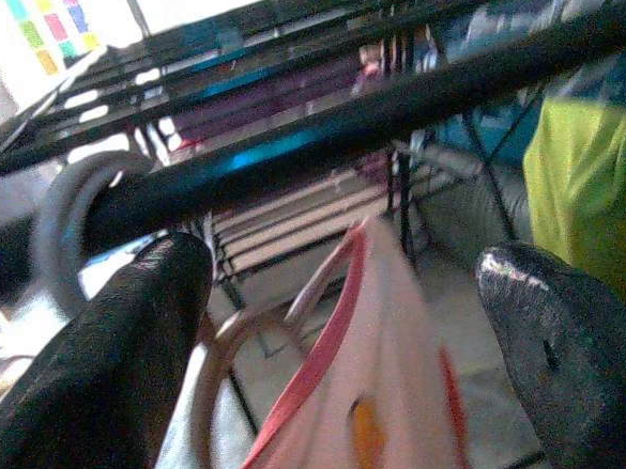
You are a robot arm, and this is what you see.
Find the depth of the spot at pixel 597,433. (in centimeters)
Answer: about 6.0 centimeters
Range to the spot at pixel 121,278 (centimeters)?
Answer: about 7.3 centimeters
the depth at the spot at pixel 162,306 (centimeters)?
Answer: about 7.2 centimeters
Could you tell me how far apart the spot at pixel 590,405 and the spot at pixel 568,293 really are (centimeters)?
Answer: about 1.7 centimeters
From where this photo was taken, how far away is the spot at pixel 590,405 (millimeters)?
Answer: about 61 millimeters
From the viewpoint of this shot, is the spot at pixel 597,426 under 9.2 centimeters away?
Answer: yes
